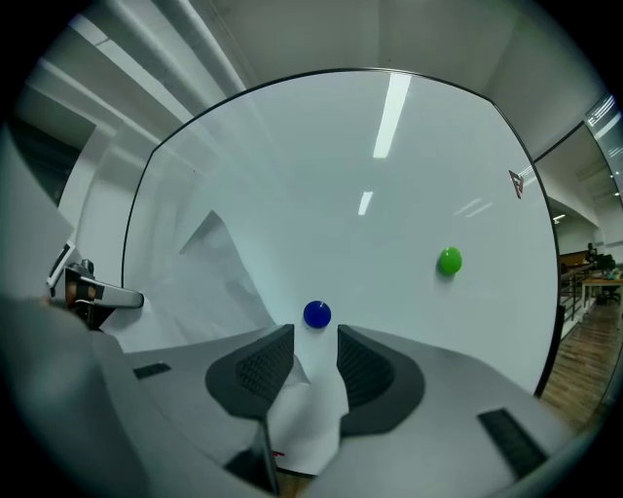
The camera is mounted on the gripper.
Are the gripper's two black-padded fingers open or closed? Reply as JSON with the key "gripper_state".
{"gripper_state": "open"}
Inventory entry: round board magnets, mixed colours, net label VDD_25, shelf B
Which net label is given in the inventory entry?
VDD_25
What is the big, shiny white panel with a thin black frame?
A whiteboard
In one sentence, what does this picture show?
A gripper with two black-padded fingers faces a glossy whiteboard that has a round blue magnet and a round green magnet on it, with part of an office visible at the right.
How distant is the green magnet located at (449, 260) from the blue magnet located at (316, 314), in centimeters? Reply in plain English.
The vector from the blue magnet located at (316, 314) to the green magnet located at (449, 260) has a length of 16.0 cm.
